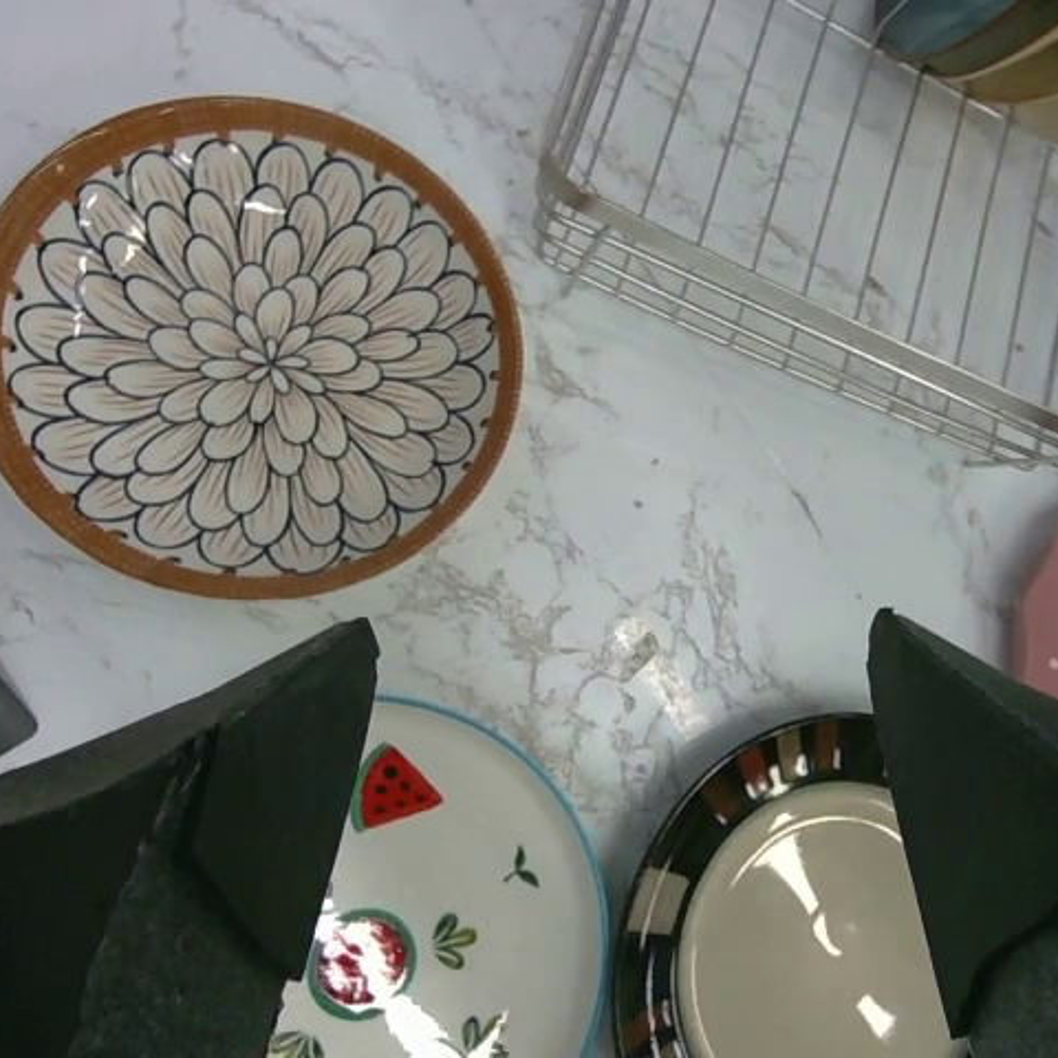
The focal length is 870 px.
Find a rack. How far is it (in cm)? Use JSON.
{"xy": [770, 186], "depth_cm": 45.7}
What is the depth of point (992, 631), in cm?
45.9
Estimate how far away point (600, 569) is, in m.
0.400
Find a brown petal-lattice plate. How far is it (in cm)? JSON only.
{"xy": [241, 340], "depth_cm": 35.8}
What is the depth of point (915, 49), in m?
0.429
